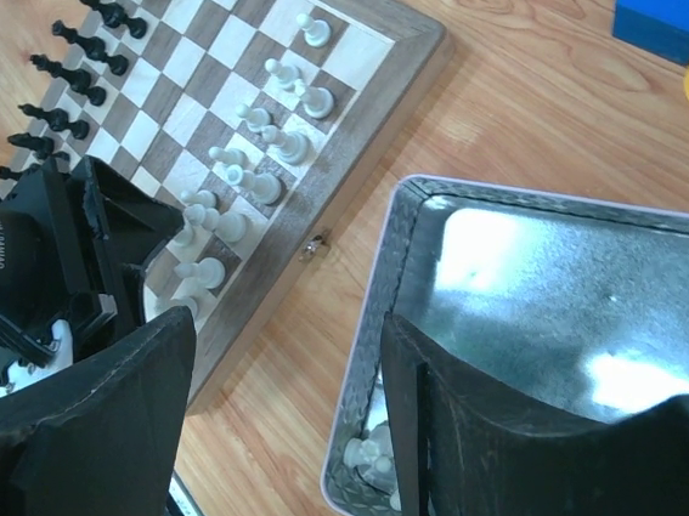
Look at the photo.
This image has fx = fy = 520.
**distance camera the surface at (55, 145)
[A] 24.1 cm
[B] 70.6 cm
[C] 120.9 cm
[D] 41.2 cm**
D

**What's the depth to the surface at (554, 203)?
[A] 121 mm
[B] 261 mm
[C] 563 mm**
B

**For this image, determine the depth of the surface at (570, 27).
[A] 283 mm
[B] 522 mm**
A

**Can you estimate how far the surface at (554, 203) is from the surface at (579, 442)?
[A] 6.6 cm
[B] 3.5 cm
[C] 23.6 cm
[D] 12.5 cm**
C

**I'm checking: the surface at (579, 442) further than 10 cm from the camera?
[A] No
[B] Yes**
A

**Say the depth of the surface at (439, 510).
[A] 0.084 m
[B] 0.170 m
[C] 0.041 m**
A

